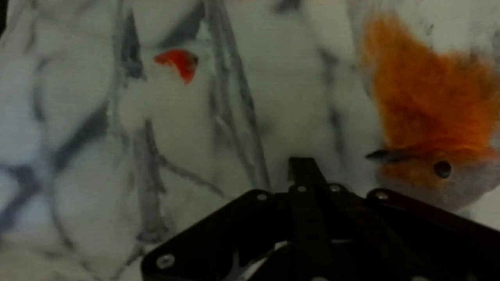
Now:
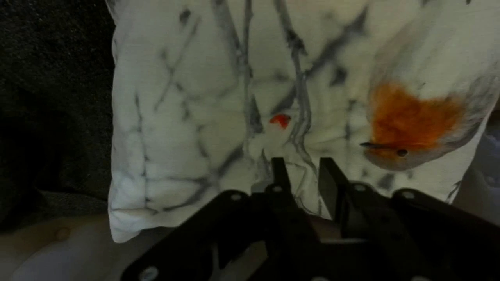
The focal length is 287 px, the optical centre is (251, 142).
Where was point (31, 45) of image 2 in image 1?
out of view
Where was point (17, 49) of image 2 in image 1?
out of view
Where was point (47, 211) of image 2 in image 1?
out of view
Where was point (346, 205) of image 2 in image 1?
on the gripper
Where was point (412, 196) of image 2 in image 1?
on the gripper
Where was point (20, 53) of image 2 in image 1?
out of view
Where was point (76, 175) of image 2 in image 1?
out of view
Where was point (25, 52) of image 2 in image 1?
out of view
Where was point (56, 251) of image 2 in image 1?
out of view
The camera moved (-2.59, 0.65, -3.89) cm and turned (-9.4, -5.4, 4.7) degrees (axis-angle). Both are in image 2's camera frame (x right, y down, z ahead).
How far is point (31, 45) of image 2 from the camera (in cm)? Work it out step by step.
In image 1: out of view, so can't triangulate
Depth ≈ 28.0 cm
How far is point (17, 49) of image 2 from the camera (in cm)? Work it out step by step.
In image 1: out of view, so can't triangulate
Depth ≈ 27.6 cm
